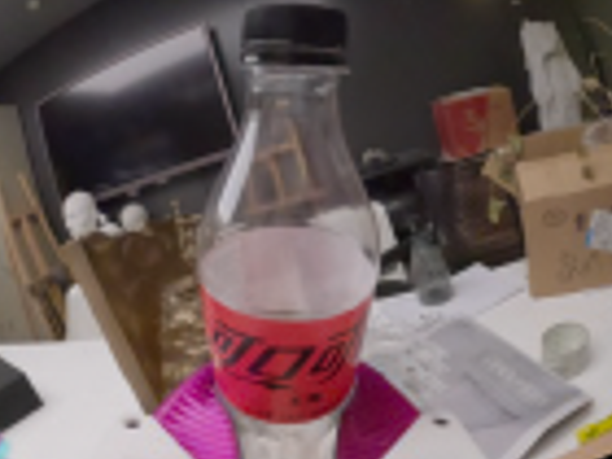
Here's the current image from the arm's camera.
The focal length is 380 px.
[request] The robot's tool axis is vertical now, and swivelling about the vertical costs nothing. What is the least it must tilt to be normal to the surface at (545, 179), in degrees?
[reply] 31°
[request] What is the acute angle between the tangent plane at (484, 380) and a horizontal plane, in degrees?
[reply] 0°
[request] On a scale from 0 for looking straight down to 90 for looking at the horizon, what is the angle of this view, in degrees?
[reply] 78°
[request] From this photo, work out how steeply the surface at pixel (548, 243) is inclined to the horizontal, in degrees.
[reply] 90°
